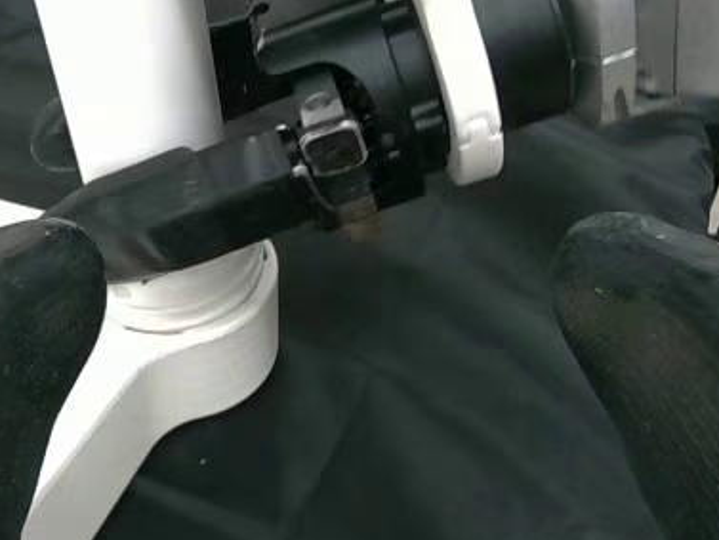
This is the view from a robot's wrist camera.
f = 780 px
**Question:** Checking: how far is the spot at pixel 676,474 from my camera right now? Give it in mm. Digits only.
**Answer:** 82

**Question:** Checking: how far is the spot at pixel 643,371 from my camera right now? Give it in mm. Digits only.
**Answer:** 88

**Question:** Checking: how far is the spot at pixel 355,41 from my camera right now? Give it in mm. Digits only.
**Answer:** 166

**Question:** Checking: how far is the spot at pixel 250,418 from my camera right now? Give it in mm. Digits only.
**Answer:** 247

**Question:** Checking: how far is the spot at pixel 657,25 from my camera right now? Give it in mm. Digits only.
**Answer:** 177

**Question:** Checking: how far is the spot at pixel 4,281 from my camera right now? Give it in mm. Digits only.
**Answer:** 73

